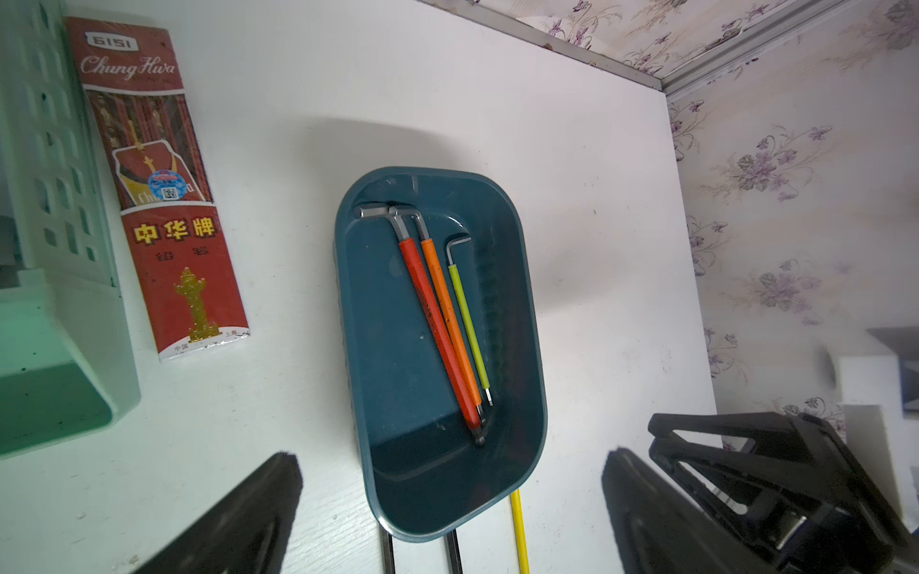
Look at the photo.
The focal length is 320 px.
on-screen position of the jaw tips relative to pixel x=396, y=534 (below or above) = Above.
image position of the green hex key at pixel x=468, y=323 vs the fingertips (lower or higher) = Higher.
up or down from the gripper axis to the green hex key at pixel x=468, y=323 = Down.
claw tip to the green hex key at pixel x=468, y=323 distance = 9.1 inches.
